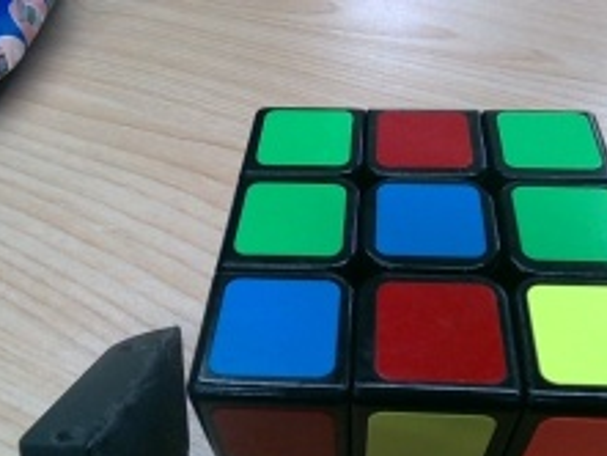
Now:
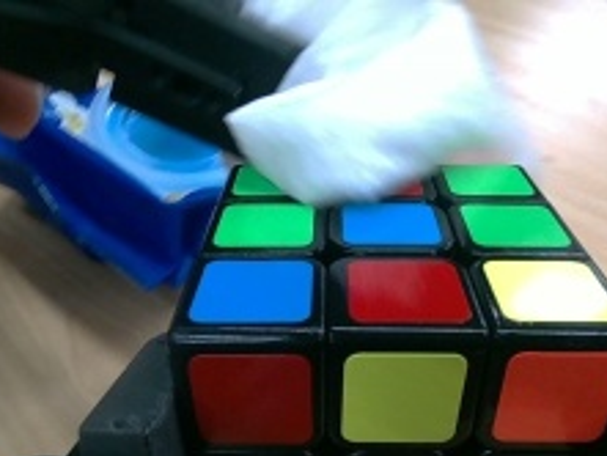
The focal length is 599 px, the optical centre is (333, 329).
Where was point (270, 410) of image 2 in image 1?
moved
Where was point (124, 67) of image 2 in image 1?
moved
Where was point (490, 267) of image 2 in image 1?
moved
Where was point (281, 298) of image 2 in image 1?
moved
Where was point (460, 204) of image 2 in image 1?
moved
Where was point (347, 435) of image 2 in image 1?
moved
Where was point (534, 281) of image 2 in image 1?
moved
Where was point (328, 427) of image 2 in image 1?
moved
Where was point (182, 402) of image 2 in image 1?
on the gripper
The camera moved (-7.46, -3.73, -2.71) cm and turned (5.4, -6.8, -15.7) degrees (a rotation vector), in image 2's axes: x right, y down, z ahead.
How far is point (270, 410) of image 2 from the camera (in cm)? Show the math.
Match in image 1: it moved, so can't triangulate
Estimated depth ≈ 7.4 cm
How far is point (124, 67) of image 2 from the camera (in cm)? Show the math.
Match in image 1: it moved, so can't triangulate
Estimated depth ≈ 10.0 cm
